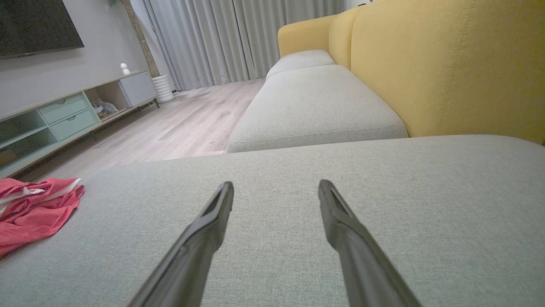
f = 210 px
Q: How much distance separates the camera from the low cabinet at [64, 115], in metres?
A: 1.75 m.
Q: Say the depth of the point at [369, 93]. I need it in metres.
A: 0.80 m.
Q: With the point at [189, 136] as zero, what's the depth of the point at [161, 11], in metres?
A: 1.44 m.
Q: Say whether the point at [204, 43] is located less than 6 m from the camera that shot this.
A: Yep.
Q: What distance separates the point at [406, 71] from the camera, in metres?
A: 0.62 m.
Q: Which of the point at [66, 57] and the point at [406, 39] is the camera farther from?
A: The point at [66, 57].
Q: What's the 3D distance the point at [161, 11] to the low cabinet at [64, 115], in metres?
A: 2.49 m.
